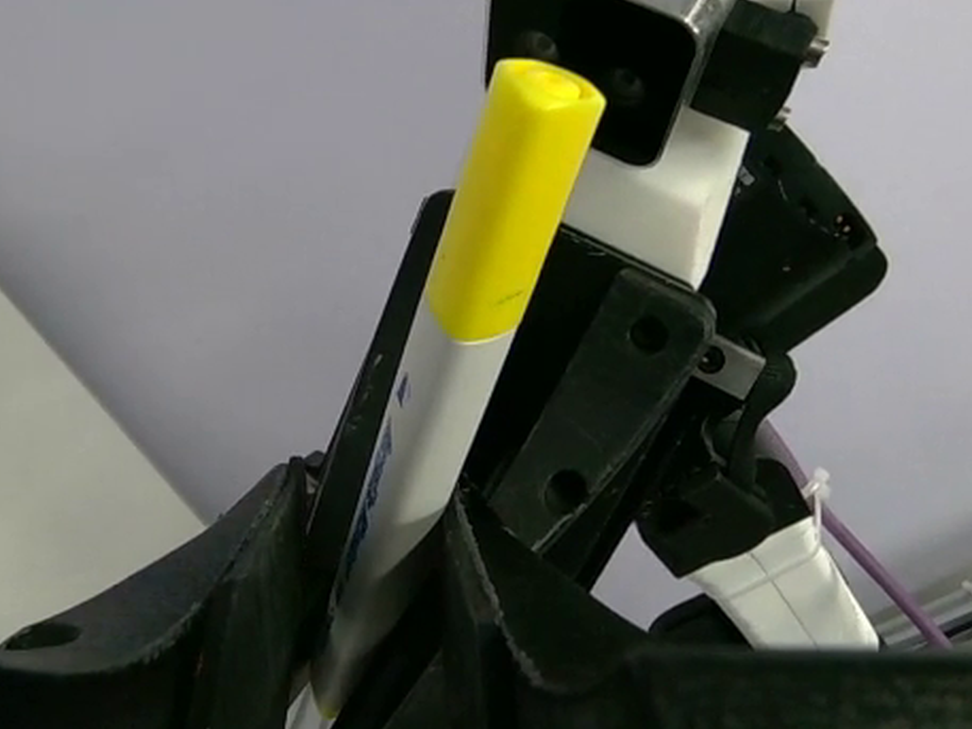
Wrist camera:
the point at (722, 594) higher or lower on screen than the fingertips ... Lower.
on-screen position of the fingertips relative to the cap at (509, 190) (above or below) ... Below.
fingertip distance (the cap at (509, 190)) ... 7 centimetres.
